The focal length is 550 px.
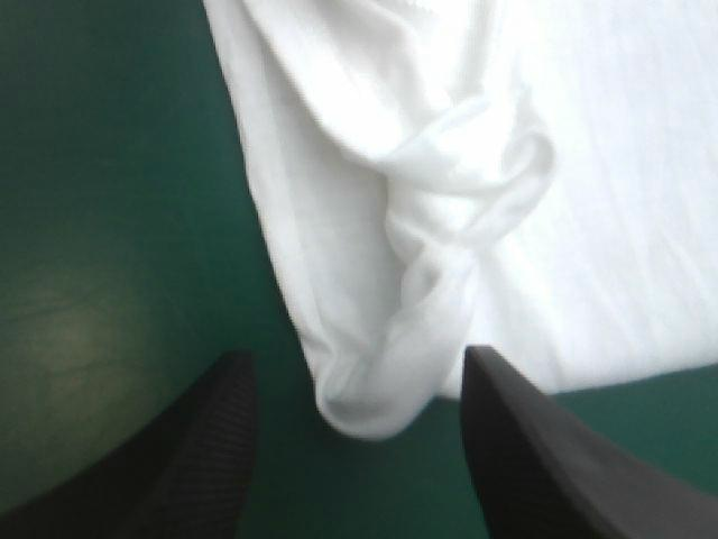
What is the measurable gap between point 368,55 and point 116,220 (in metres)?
0.09

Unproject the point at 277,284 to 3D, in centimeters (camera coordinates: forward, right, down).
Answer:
(16.0, -2.2, 1.2)

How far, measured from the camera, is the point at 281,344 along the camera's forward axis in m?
0.16

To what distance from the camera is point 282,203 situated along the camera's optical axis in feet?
0.52

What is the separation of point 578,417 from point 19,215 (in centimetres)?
17.0

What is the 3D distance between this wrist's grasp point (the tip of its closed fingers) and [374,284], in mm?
45

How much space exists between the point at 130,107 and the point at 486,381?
12.2 centimetres

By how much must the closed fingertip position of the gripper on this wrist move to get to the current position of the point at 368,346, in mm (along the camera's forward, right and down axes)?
(39, 2, -1)

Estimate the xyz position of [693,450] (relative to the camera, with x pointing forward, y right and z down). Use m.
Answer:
(0.168, 0.102, 0.063)

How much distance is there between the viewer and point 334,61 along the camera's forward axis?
16.1cm

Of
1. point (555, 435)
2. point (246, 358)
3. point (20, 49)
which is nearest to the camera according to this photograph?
point (555, 435)

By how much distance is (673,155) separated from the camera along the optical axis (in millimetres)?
167

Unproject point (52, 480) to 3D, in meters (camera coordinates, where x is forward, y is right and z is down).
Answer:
(0.155, -0.084, 0.066)

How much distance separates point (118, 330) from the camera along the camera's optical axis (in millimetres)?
157

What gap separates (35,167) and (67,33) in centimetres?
3.9

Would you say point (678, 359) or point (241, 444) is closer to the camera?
point (241, 444)

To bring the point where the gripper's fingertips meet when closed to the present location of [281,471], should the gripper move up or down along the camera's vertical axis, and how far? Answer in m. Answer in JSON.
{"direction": "down", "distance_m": 0.034}

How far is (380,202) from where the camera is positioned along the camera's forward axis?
0.16m

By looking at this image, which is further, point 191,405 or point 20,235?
point 20,235

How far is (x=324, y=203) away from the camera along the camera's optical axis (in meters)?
0.16

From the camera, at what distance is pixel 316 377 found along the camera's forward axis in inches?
6.20

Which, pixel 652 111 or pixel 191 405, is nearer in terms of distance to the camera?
pixel 191 405

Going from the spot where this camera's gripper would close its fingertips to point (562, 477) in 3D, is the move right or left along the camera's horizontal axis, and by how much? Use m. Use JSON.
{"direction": "right", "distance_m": 0.025}

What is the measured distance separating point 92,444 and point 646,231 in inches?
6.74

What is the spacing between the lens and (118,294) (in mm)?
157

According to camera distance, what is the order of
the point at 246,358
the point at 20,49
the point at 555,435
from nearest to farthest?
the point at 555,435 < the point at 246,358 < the point at 20,49

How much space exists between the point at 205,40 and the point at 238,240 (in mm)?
57
